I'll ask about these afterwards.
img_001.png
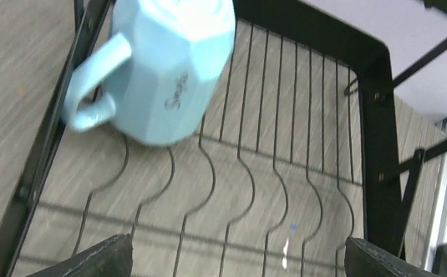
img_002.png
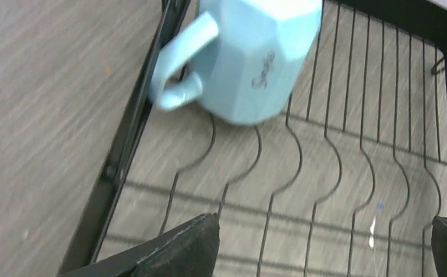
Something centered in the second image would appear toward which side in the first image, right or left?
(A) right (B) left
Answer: B
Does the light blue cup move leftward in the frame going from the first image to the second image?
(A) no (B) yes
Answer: A
